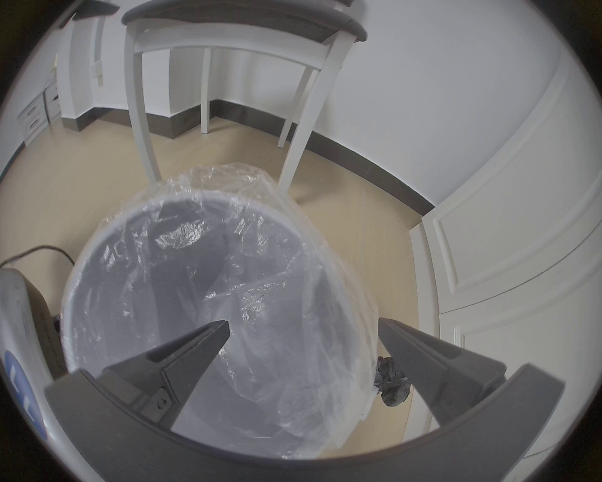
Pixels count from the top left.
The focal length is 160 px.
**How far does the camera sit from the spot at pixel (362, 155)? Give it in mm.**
about 661 mm

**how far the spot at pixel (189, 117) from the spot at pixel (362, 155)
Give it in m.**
about 0.765 m

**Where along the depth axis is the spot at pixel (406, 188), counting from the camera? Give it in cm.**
about 71.2 cm

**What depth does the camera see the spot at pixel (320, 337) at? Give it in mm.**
about 123 mm

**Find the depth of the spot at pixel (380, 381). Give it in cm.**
about 20.6 cm

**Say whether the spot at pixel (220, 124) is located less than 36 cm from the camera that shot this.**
no

